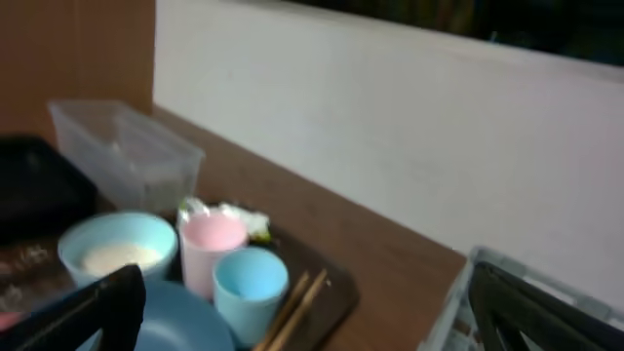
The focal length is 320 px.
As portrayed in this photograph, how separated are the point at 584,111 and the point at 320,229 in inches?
17.91

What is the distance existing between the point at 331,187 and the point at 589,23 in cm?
52.3

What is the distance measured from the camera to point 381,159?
66.3 cm

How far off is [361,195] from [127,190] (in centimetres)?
45.6

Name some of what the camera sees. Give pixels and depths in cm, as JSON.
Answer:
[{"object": "chopsticks", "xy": [297, 312], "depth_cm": 39.3}]

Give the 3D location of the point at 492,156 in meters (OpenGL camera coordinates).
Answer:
(0.322, 0.031, -0.550)

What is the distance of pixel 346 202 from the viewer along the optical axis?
0.714 meters

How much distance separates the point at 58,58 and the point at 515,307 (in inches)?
41.58

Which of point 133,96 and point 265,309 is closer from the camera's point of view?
point 265,309

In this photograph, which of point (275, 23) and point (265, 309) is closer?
point (265, 309)

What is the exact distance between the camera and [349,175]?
2.342ft

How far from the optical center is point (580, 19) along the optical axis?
1.506 ft

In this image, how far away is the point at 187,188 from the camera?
539 mm

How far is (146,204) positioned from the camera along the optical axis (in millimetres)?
488

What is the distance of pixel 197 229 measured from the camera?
386 mm

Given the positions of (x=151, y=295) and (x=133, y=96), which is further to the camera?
(x=133, y=96)

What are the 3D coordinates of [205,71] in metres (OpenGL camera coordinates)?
(-0.293, 0.289, -0.891)

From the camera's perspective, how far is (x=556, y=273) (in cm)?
53.7
